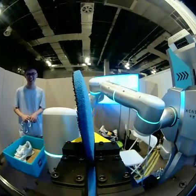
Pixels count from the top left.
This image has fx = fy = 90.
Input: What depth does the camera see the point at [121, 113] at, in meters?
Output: 2.247
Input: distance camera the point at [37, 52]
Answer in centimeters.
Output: 404.8
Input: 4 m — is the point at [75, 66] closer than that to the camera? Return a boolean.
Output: false
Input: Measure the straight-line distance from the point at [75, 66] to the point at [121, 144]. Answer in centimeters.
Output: 597.0
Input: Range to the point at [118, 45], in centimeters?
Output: 394.4
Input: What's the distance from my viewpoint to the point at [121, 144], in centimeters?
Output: 196.3
